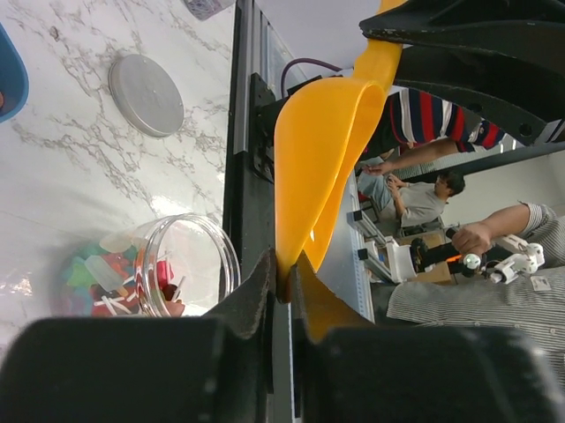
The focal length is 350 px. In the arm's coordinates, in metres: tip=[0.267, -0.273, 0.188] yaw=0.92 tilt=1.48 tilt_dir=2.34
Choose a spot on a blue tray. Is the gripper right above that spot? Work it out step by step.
Blue tray: at (14, 83)
Spot straight below the gripper: (81, 305)
Gap right in the picture ≈ -0.084 m
Gap up in the picture ≈ 0.118 m
Picture right, in the arm's axes = (cos(yaw), sin(yaw)) = (cos(0.92), sin(0.92)) = (0.606, 0.796)
Picture up, in the arm's axes = (-sin(yaw), cos(yaw)) = (-0.796, 0.606)
Move = gap right × picture right + gap up × picture up = -0.084 × (0.606, 0.796) + 0.118 × (-0.796, 0.606) = (-0.145, 0.005) m
Goal = tip + move = (0.267, -0.273) + (-0.145, 0.005) = (0.122, -0.268) m
Length of the move = √((-0.145)² + 0.005²) = 0.145 m
Lined up (within 0.02 m)? 0.145 ≥ 0.02, so no
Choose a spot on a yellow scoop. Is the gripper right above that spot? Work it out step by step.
Yellow scoop: at (309, 193)
Spot straight below the gripper: (81, 305)
Gap right in the picture ≈ -0.019 m, after correcting for the viewing angle (in raw pixels, the point is right of the landing spot)
Gap up in the picture ≈ 0.015 m
Picture right, in the arm's axes = (cos(yaw), sin(yaw)) = (cos(0.92), sin(0.92)) = (0.606, 0.796)
Picture up, in the arm's axes = (-sin(yaw), cos(yaw)) = (-0.796, 0.606)
Move = gap right × picture right + gap up × picture up = -0.019 × (0.606, 0.796) + 0.015 × (-0.796, 0.606) = (-0.023, -0.006) m
Goal = tip + move = (0.267, -0.273) + (-0.023, -0.006) = (0.244, -0.279) m
Length of the move = √((-0.023)² + (-0.006)²) = 0.024 m
Lined up (within 0.02 m)? 0.024 ≥ 0.02, so no
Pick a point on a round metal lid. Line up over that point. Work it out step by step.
Round metal lid: at (146, 94)
Spot straight below the gripper: (81, 305)
Gap right in the picture ≈ 0.013 m
Gap up in the picture ≈ 0.217 m
Picture right, in the arm's axes = (cos(yaw), sin(yaw)) = (cos(0.92), sin(0.92)) = (0.606, 0.796)
Picture up, in the arm's axes = (-sin(yaw), cos(yaw)) = (-0.796, 0.606)
Move = gap right × picture right + gap up × picture up = 0.013 × (0.606, 0.796) + 0.217 × (-0.796, 0.606) = (-0.165, 0.142) m
Goal = tip + move = (0.267, -0.273) + (-0.165, 0.142) = (0.102, -0.131) m
Length of the move = √((-0.165)² + 0.142²) = 0.218 m
Already lined up (within 0.02 m)? 0.218 ≥ 0.02, so no
